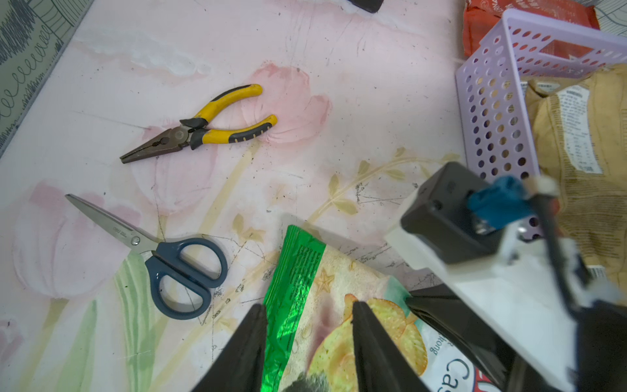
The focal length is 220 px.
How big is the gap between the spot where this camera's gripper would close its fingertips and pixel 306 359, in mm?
143

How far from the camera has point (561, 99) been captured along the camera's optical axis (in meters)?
0.242

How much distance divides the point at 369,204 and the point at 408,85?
7.03 inches

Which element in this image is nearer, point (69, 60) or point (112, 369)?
point (112, 369)

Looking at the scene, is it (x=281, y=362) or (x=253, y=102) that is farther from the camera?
(x=253, y=102)

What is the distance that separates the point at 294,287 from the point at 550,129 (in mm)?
313

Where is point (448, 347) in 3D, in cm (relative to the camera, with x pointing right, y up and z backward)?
(14.5, -15.4, -23.1)

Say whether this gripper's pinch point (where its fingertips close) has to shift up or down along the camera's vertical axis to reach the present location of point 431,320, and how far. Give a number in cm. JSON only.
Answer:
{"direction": "down", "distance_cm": 5.2}

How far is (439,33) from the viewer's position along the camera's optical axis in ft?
1.147

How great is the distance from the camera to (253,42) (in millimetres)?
290

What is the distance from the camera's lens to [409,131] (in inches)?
11.71

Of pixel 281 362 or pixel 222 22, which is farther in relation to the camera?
pixel 222 22

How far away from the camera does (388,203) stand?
0.268 meters

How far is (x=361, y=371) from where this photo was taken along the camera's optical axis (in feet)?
0.274

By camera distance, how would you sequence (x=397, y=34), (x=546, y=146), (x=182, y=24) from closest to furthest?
(x=546, y=146) < (x=182, y=24) < (x=397, y=34)

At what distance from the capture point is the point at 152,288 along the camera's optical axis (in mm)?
200

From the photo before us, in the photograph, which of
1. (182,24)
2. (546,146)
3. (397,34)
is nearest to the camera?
(546,146)

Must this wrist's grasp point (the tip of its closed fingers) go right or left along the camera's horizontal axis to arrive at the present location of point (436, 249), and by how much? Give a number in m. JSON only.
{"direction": "right", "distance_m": 0.057}

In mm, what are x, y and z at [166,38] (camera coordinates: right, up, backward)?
(-177, 176, -271)

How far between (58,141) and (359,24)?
0.393m

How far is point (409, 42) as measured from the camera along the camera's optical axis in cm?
33.5

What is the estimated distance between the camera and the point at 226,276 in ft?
0.725

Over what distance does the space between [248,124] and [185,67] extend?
0.101 metres

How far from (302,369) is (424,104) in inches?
13.20

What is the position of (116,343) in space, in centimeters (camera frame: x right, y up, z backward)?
(-17.2, -12.7, -19.5)

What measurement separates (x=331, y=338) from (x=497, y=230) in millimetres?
171

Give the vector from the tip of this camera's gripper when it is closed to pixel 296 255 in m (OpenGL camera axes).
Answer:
(-0.014, -0.011, -0.129)
